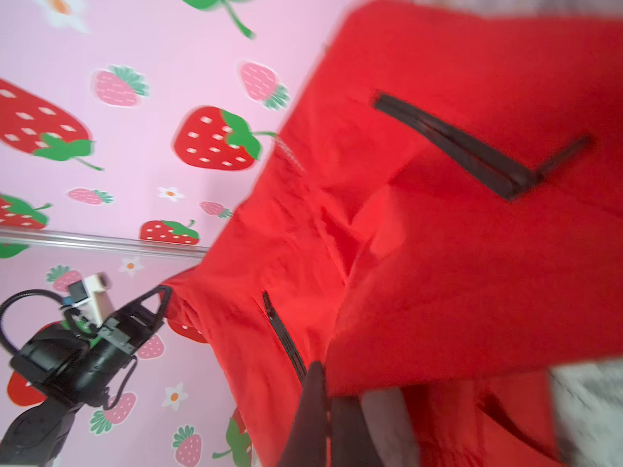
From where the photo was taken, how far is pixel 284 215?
36.6cm

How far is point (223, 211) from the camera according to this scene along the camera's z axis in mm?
787

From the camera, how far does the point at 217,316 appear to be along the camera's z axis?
424 millimetres

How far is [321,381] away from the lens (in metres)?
0.083

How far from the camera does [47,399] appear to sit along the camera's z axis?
39.7 centimetres

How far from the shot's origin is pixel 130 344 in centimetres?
44.0

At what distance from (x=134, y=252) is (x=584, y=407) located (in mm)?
1041

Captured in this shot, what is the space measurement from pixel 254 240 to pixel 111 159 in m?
0.426

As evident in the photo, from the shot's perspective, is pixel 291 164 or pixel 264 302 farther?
pixel 264 302

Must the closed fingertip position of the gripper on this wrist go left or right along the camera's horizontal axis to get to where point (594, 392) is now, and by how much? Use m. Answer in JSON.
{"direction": "right", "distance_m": 0.152}

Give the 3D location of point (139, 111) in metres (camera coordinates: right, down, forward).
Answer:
(-0.317, -0.211, 0.505)

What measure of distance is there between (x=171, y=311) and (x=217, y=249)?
0.144 metres

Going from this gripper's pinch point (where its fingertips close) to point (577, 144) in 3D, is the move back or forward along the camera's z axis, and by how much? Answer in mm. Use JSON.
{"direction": "forward", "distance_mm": 35}

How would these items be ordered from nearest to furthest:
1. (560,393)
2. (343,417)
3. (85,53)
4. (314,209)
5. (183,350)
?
(343,417) → (560,393) → (314,209) → (85,53) → (183,350)

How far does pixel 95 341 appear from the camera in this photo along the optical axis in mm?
430

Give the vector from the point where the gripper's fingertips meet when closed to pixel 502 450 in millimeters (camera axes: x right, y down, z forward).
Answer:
(114, 79, 64)

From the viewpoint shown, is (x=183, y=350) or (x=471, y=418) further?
(x=183, y=350)

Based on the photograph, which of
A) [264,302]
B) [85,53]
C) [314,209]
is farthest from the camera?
[85,53]

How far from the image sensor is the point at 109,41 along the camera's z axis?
1.321ft

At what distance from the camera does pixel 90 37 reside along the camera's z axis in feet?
1.306

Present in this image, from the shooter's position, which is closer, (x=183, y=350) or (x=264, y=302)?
(x=264, y=302)

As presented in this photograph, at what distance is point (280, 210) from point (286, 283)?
3.71 inches

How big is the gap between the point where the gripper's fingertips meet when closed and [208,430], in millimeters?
879

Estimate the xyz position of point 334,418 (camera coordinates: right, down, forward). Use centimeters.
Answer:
(0.6, 4.6, 7.0)

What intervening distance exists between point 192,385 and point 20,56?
2.539 feet

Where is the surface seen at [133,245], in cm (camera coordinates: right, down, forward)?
(-56.4, 3.6, 87.6)

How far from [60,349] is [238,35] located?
19.93 inches
